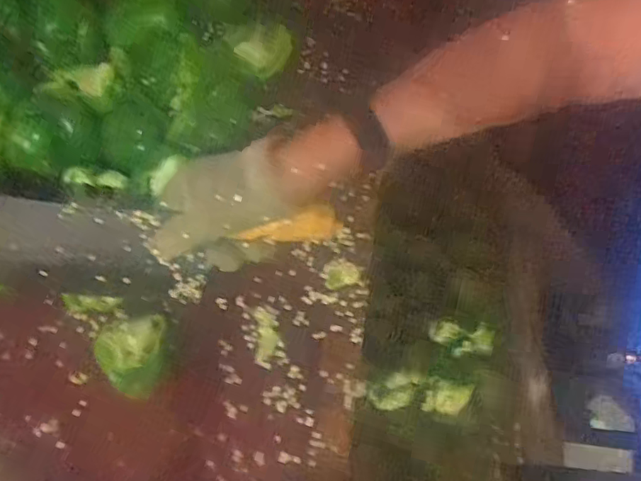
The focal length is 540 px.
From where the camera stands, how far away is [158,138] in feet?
1.457

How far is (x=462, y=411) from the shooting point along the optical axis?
0.551 metres

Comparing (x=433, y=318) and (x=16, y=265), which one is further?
(x=433, y=318)

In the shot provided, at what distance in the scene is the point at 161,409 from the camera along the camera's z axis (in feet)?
1.371

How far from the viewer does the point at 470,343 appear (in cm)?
60.5

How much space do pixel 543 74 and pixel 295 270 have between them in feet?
0.785

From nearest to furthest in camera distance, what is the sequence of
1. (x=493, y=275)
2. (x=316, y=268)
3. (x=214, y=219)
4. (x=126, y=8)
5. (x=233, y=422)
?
(x=214, y=219) < (x=233, y=422) < (x=316, y=268) < (x=126, y=8) < (x=493, y=275)

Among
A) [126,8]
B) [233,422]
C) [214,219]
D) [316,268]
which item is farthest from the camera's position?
[126,8]

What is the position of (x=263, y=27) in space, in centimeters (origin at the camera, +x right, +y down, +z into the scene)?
(-5.3, -19.8, 50.5)

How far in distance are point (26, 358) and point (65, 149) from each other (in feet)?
0.566

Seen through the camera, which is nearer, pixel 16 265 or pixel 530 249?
pixel 16 265

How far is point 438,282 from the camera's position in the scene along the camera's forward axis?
2.061ft

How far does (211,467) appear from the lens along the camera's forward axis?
0.400m

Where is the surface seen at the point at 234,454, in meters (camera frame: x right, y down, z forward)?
(-0.065, 0.161, 0.407)

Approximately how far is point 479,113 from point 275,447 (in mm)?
293

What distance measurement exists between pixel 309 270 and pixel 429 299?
226mm

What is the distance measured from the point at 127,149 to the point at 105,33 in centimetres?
12.6

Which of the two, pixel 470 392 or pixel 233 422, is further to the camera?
pixel 470 392

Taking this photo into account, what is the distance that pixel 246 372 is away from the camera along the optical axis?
43.2 centimetres

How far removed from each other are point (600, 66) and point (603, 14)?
3.7cm

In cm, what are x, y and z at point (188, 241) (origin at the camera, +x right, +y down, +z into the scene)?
(-9.3, 0.1, 38.3)

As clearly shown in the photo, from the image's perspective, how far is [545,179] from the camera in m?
0.462

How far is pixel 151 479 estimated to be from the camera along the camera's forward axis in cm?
39.0
